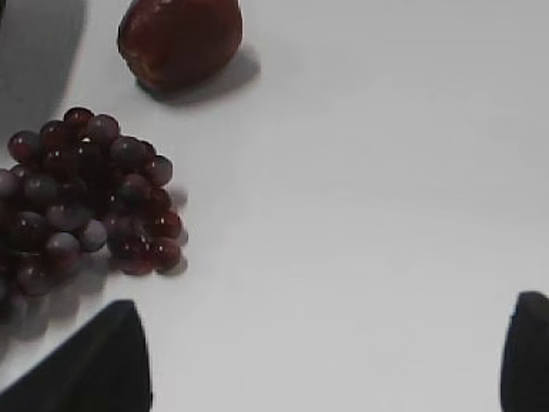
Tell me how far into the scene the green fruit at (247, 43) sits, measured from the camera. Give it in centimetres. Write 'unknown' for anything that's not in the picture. unknown
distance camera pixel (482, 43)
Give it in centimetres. 55 cm
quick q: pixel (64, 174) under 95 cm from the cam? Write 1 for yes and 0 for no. 1
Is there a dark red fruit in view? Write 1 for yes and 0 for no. 1
